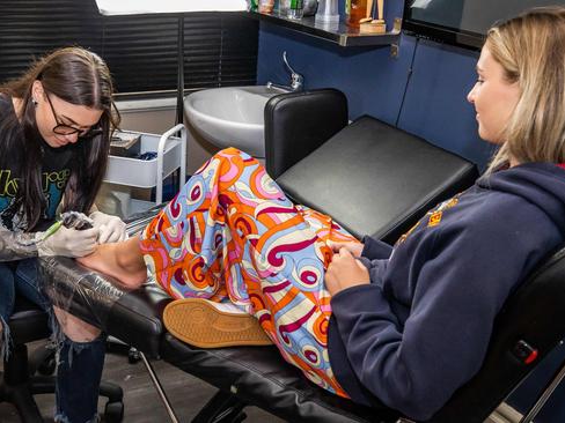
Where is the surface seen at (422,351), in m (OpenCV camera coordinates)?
(0.21, 0.22, 1.09)

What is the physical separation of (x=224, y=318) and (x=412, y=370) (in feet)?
1.35

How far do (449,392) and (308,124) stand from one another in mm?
1276

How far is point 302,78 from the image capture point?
271 centimetres

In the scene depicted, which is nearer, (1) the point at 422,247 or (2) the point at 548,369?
(1) the point at 422,247

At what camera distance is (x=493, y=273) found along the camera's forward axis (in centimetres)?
104

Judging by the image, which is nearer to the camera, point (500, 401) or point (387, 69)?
point (500, 401)

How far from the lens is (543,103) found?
107 centimetres

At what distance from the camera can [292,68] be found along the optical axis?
278cm

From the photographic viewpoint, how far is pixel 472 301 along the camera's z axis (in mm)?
1039

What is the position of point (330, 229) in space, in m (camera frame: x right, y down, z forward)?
(0.11, 0.04, 1.65)

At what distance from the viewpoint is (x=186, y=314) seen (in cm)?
133

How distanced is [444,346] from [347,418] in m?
0.27

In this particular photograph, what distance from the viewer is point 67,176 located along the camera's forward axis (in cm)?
183

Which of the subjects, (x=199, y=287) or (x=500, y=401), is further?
(x=199, y=287)

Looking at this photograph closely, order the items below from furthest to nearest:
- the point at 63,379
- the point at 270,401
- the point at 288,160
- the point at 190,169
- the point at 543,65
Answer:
1. the point at 190,169
2. the point at 288,160
3. the point at 63,379
4. the point at 270,401
5. the point at 543,65

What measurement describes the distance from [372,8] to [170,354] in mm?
1405

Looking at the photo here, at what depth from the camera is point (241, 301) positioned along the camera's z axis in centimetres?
144

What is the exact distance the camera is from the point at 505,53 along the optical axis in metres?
1.13

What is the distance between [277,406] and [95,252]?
0.58 meters

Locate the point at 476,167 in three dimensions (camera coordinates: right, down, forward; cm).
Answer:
(52, -12, 189)

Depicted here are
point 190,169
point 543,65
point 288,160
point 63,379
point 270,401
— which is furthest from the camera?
point 190,169

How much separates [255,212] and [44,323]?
665 millimetres
